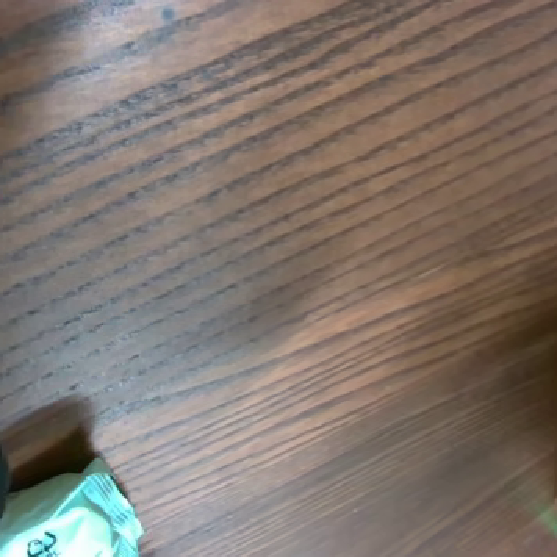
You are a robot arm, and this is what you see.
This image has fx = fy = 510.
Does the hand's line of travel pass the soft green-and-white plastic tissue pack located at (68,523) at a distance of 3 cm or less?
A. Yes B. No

B.

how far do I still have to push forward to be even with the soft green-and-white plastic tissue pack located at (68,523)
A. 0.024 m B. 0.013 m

A.

